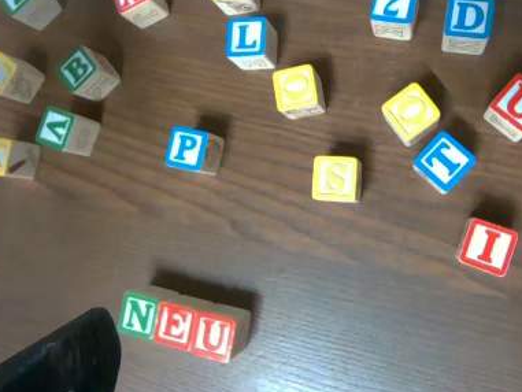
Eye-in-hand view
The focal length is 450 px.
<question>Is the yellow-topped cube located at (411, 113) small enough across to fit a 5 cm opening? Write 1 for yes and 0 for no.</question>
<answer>1</answer>
